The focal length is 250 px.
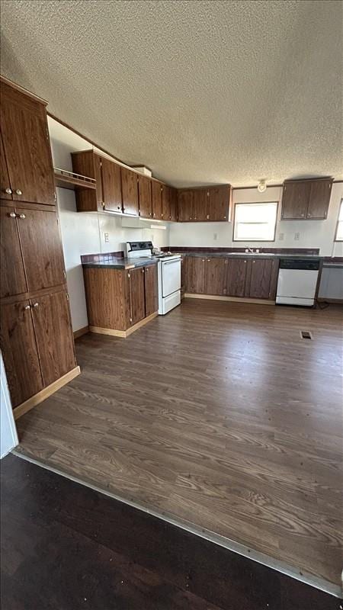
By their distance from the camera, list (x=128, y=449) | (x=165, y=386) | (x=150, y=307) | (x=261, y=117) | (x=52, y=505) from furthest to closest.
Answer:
(x=150, y=307)
(x=261, y=117)
(x=165, y=386)
(x=128, y=449)
(x=52, y=505)

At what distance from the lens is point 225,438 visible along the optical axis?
5.57 ft

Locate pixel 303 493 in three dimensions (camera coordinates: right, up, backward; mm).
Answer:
(695, -992, -1332)

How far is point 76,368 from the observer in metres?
2.46

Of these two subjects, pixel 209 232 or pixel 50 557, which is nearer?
pixel 50 557

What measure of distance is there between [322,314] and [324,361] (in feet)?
6.35

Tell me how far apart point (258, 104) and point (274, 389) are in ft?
9.28

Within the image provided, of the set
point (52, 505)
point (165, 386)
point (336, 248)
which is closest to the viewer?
point (52, 505)

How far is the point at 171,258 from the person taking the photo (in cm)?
433

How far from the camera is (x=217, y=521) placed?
3.93 feet

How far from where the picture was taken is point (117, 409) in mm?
1980

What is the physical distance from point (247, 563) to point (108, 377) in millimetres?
1696

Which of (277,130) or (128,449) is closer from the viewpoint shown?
(128,449)

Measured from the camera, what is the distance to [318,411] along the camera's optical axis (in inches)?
76.6

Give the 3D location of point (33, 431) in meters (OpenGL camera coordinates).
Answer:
(-0.96, -0.88, -1.76)

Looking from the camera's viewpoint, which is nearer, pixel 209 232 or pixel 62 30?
pixel 62 30

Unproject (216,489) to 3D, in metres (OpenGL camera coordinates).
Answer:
(0.24, -0.99, -1.35)

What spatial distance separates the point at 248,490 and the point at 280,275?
4.03 meters

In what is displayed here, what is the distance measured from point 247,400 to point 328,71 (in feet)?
9.44

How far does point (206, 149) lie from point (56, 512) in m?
4.14

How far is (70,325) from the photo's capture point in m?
2.34

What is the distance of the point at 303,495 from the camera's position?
1323mm

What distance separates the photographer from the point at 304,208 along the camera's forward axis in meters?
4.66
